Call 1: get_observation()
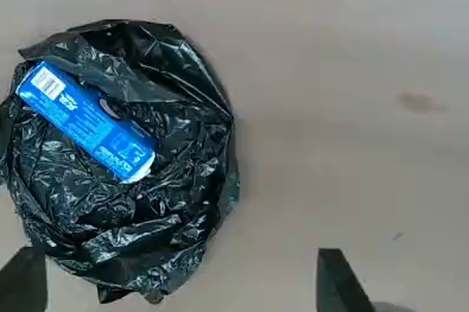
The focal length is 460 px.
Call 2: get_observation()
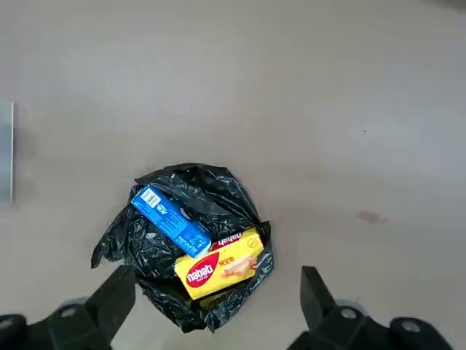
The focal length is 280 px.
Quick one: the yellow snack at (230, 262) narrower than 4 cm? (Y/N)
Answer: N
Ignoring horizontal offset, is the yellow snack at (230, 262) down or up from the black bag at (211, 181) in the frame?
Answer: down
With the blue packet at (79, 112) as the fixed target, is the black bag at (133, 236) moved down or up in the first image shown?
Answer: up
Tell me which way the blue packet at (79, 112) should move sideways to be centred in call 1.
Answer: right
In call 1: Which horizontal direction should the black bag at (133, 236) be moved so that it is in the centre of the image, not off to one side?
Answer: right
